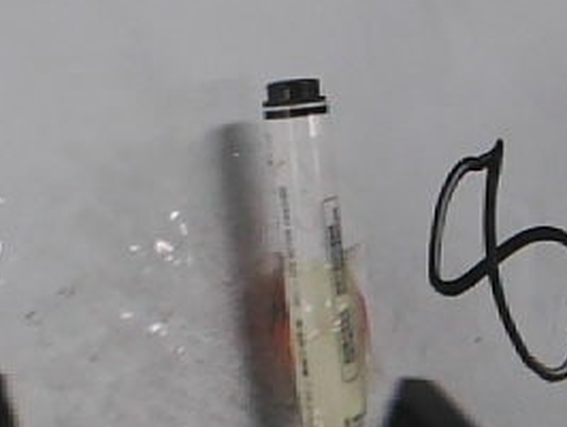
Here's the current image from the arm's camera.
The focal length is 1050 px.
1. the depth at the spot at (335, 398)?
258 mm
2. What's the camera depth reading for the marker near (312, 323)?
255 mm
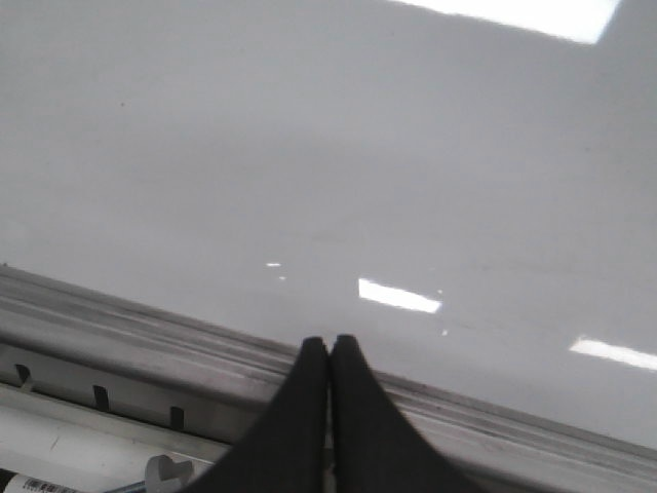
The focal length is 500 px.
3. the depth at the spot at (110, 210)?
152 mm
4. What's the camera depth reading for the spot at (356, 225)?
154 mm
